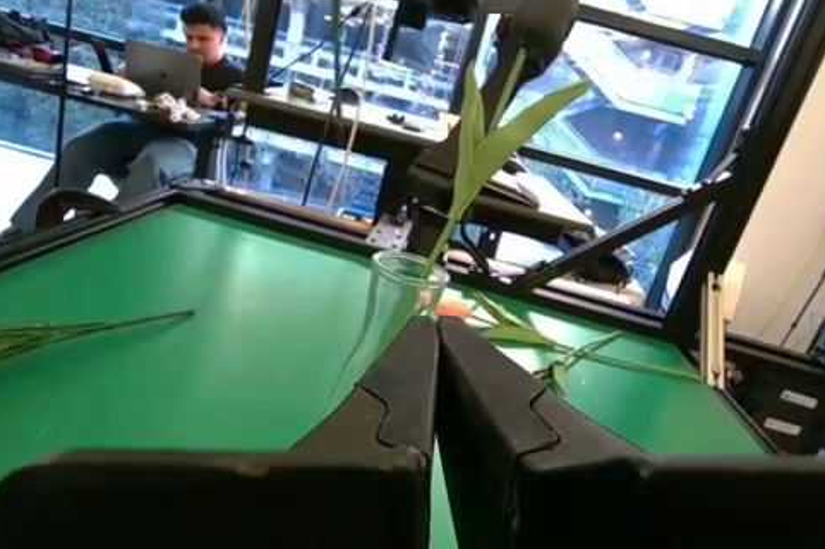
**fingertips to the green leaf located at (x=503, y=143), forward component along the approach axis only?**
About 21.3 cm.

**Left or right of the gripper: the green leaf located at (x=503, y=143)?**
Right.

